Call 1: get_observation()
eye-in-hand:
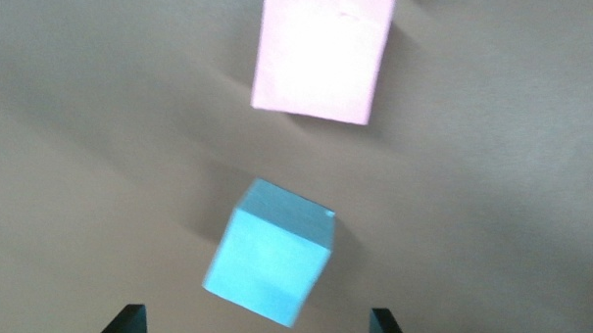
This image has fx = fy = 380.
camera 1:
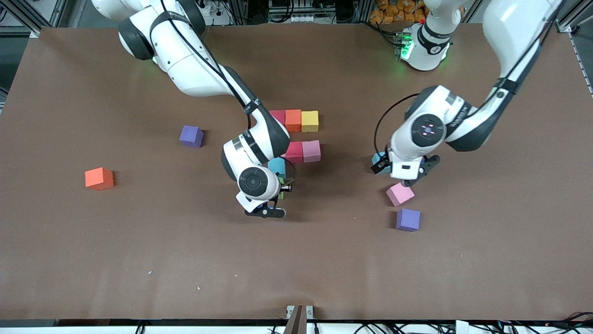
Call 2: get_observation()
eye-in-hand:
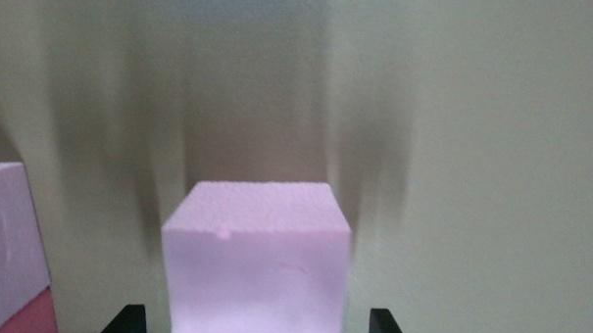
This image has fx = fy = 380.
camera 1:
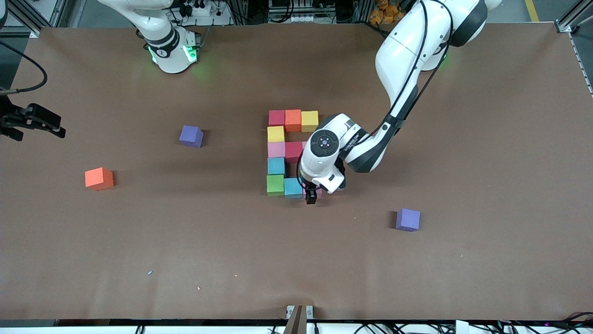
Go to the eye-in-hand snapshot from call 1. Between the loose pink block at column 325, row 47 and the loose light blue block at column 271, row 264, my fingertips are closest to the loose light blue block.
